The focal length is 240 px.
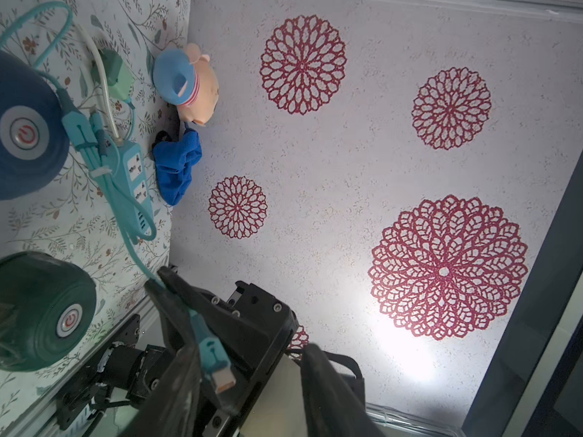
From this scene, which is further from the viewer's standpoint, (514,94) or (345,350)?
(345,350)

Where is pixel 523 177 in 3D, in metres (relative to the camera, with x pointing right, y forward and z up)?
(0.554, 0.685, 0.094)

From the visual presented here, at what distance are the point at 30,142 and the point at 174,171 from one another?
0.342 metres

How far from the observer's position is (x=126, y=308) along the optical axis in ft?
1.485

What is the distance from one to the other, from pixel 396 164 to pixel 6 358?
73.3 centimetres

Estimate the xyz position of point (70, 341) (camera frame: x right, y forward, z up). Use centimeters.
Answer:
(-19.3, 18.8, -10.1)

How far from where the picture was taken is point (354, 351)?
0.781 meters

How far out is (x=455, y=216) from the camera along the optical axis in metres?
0.701

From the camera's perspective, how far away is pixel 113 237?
0.378 m

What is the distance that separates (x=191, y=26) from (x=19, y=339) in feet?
2.241

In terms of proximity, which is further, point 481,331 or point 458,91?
point 481,331

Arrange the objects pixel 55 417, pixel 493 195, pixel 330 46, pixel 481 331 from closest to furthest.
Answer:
pixel 55 417
pixel 330 46
pixel 493 195
pixel 481 331

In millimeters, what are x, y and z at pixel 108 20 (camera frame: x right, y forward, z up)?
(-246, 294, 252)

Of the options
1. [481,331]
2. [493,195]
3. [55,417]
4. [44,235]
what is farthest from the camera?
[481,331]

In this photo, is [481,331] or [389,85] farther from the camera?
[481,331]

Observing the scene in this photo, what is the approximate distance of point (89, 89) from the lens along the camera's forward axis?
0.282 m

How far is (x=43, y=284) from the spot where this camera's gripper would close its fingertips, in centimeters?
19.2

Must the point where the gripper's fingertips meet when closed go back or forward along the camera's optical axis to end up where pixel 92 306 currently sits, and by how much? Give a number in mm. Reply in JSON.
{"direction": "forward", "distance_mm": 116}

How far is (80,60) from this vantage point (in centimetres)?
26.2

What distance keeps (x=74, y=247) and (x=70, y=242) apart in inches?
0.45

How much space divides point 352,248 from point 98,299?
0.597 meters

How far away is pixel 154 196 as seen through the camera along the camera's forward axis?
1.596ft

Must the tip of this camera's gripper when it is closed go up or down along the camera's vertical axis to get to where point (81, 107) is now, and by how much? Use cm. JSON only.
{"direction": "up", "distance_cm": 18.3}

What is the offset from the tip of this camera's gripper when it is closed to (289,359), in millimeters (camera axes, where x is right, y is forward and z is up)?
(11, 70, -38)

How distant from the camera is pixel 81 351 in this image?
0.348 m

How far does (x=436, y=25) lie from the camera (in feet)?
1.988

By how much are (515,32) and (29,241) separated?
0.960 metres
